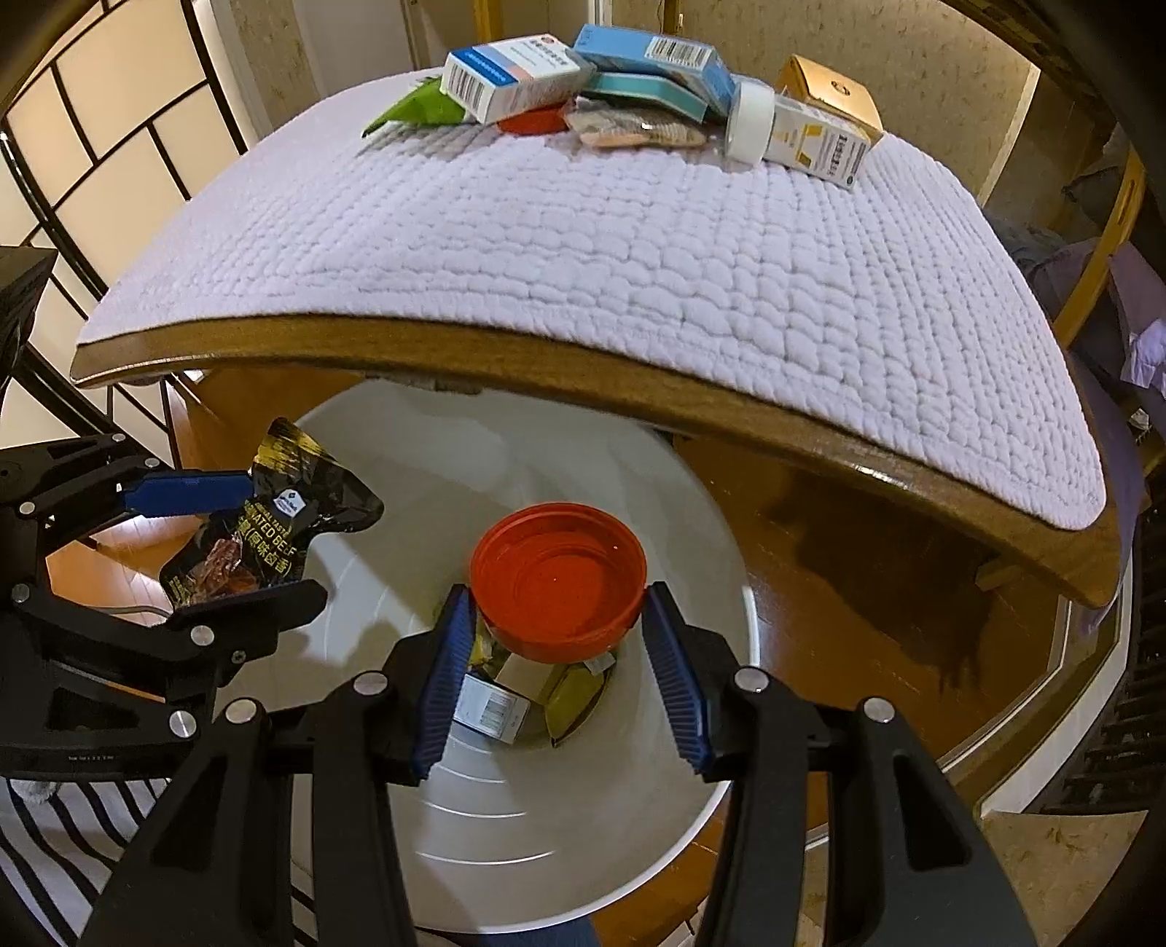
Based on this photo, what's the distance between the red lid at [556, 573] and the tape roll at [738, 139]?
From the red lid at [556, 573] to the tape roll at [738, 139] it is 21.8 cm.
Do you think the tape roll or the red lid at [556, 573] is closer to the camera?
The nearer to the camera, of the tape roll and the red lid at [556, 573], is the red lid.
Tell me if the red lid at [556, 573] is wider than 3 cm.
yes
